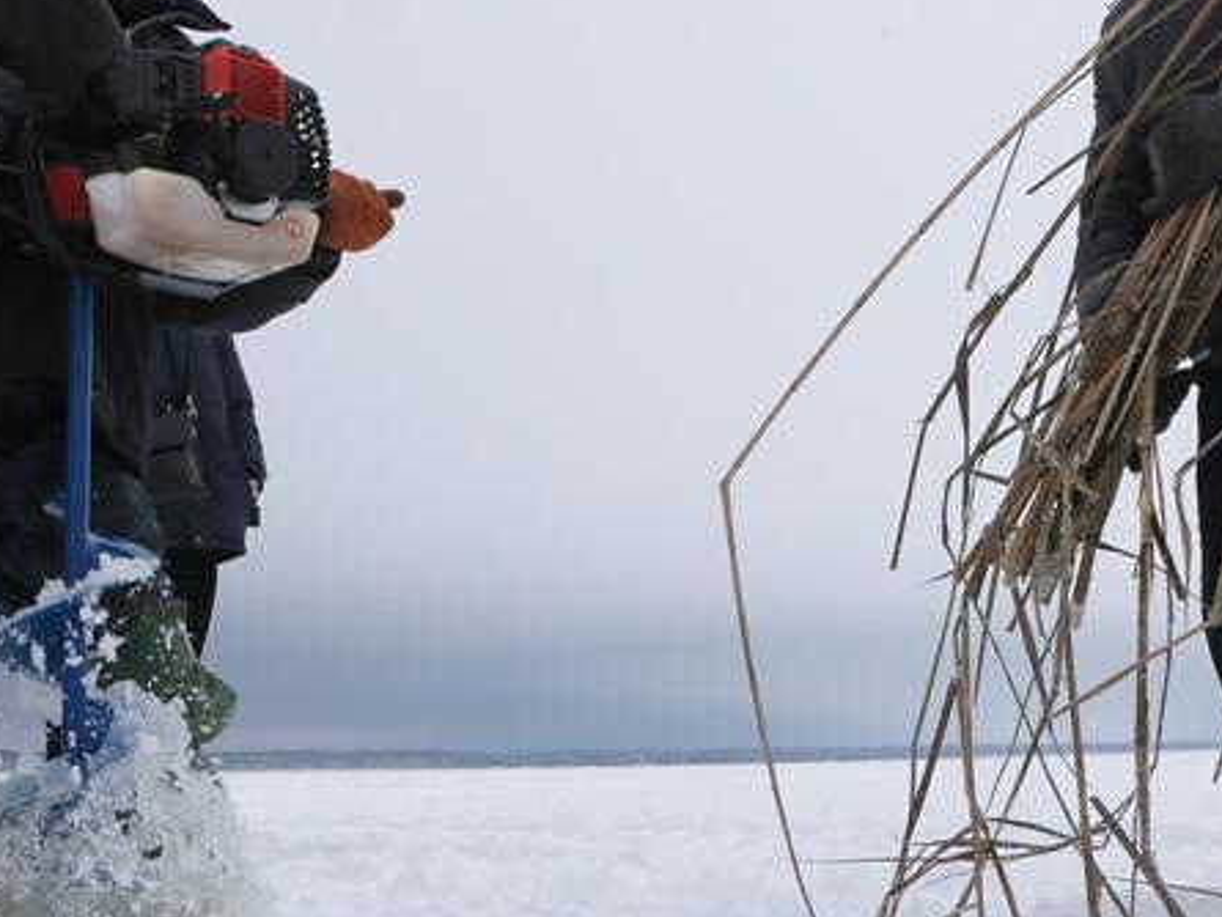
**Question:** How far does the gas-powered ice auger at (141, 221) lie from the point of view of this shot? Use feet. Number only.
**Answer:** 7.9

